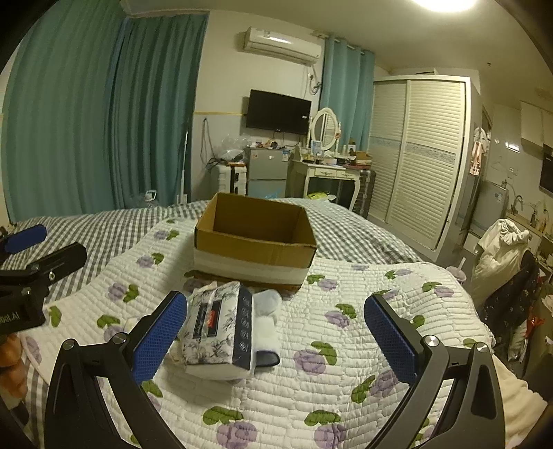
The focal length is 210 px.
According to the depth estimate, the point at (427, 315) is 0.8 ft from the camera.
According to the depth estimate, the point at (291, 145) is 7.5 ft from the camera.
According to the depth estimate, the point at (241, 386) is 0.7 ft from the camera.
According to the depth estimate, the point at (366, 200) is 8.3 ft from the camera.
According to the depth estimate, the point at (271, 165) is 6.4 ft from the camera.
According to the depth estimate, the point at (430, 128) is 5.4 ft from the camera.
